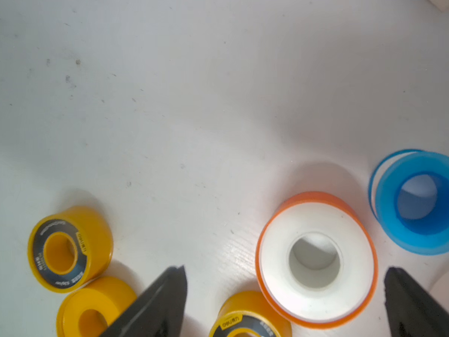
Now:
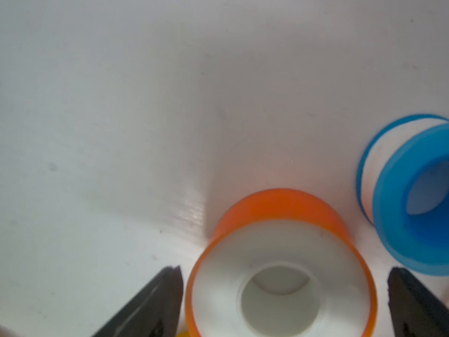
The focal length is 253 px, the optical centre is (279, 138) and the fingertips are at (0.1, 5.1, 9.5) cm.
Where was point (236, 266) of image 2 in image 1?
[287, 232]
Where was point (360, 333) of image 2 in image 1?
[367, 290]
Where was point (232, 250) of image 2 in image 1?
[284, 221]
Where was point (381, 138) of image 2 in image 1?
[384, 163]
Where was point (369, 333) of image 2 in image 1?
[372, 291]
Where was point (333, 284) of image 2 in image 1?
[348, 251]
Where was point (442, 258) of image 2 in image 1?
[423, 242]
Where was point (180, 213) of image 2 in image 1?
[252, 203]
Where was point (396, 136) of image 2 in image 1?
[392, 161]
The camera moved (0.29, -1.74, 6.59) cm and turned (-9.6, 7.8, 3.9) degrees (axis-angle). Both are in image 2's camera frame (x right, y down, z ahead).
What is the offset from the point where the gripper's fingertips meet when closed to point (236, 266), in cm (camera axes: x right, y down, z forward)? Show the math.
Match in image 1: (287, 232)
Lens distortion: small
Corrected for the turn = (287, 232) rotated by (9.6, -7.8, -3.9) degrees = (258, 187)
Shift in y = 187 - 266 = -79 px
Pixels from centre = 187 - 138 = 49 px
Depth = (focal length · move down - pixels from centre · move ahead) / shift = (253 · (-1.74) - 49 · 6.59) / (-79) = (-440.22 - 322.91) / (-79) = -763.13 / (-79) = 9.7 cm
Right of the camera ≈ -1.6 cm
Down from the camera ≈ 4.6 cm
From the fingertips = (right, down, depth) - fingertips = (-1.6, 4.6, 9.7) - (0.1, 5.1, 9.5) = (-1.7, -0.5, 0.2) cm
Would the fingertips close on that exact spot? yes
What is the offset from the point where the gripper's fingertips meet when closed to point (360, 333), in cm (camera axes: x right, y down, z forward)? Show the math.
Match in image 1: (367, 290)
Lens distortion: small
Corrected for the turn = (367, 290) rotated by (9.6, -7.8, -3.9) degrees = (332, 228)
Shift in y = 228 - 333 = -105 px
Pixels from centre = 228 - 138 = 90 px
Depth = (focal length · move down - pixels from centre · move ahead) / shift = (253 · (-1.74) - 90 · 6.59) / (-105) = (-440.22 - 593.1) / (-105) = -1033.32 / (-105) = 9.8 cm
Right of the camera ≈ 3.2 cm
Down from the camera ≈ 7.1 cm
From the fingertips = (right, down, depth) - fingertips = (3.2, 7.1, 9.8) - (0.1, 5.1, 9.5) = (3.1, 2.0, 0.3) cm
Would the fingertips close on that exact spot? no
